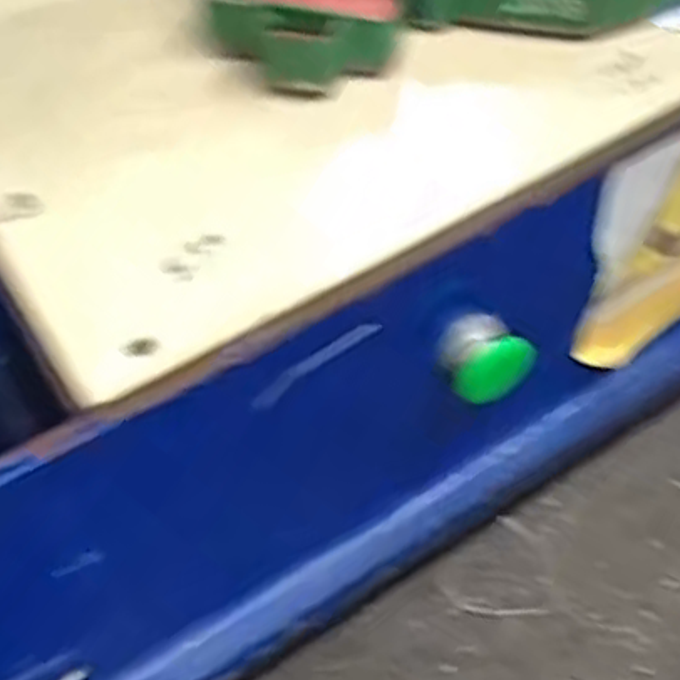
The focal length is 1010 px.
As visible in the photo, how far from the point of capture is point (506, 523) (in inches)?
27.42

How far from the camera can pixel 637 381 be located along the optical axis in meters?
0.610

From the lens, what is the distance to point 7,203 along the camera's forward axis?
19.05 inches

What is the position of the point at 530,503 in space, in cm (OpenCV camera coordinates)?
(13.1, 11.2, 70.3)

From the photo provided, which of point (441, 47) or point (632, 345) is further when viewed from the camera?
point (632, 345)

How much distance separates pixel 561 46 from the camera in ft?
1.694

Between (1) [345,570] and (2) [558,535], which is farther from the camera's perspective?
(2) [558,535]

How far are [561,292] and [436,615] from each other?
0.808 ft

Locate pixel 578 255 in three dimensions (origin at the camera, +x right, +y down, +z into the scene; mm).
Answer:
(123, -43, 515)

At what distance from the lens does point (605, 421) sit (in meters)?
0.624

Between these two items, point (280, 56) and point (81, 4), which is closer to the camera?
point (280, 56)

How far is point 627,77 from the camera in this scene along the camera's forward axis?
0.511 meters

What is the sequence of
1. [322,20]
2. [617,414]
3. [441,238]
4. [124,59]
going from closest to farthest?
[441,238] → [322,20] → [124,59] → [617,414]

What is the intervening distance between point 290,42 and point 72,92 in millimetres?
128

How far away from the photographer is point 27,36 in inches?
22.58

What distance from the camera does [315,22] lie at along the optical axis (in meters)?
0.496

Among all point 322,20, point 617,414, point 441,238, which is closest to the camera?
point 441,238

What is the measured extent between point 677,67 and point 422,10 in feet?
0.452

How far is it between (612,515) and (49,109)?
44.4 cm

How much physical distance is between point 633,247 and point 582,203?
61 millimetres

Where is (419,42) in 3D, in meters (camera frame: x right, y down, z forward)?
(0.042, -0.157, 0.527)

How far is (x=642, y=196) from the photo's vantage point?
1.640 ft

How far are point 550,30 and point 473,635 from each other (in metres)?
0.374
